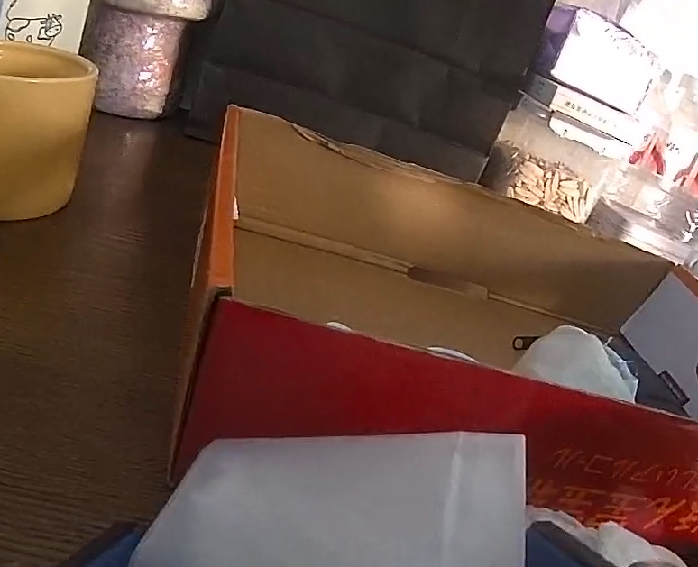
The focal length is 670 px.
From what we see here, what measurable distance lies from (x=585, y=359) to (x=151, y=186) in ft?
0.940

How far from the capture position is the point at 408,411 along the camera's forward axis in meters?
0.190

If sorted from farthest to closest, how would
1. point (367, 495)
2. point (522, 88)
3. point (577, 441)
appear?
point (522, 88) > point (577, 441) > point (367, 495)

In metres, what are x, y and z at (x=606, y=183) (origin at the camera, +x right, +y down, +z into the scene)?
(0.242, -0.099, 0.603)

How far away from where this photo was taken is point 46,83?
28.9 cm

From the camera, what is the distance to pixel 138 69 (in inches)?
20.50

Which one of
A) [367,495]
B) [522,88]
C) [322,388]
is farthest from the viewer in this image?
[522,88]

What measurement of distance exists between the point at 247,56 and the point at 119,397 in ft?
1.222

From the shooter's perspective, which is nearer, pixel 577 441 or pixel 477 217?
pixel 577 441

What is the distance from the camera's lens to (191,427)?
185mm

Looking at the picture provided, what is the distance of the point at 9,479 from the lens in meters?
0.178

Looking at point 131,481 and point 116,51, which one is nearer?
point 131,481

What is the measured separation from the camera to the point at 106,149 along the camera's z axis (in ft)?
1.486

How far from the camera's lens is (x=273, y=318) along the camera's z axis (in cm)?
17.0

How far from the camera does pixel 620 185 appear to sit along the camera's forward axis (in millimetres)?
671

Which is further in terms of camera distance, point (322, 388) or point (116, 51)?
point (116, 51)

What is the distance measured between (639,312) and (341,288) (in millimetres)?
236

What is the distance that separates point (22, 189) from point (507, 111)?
40.2 centimetres

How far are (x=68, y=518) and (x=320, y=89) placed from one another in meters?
0.438

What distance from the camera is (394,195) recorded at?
40.1 cm

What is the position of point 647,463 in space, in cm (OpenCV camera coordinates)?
(10.6, 6.1, 21.7)

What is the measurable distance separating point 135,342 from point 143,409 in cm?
4.2

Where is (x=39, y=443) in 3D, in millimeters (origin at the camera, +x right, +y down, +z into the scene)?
(-99, 49, 195)
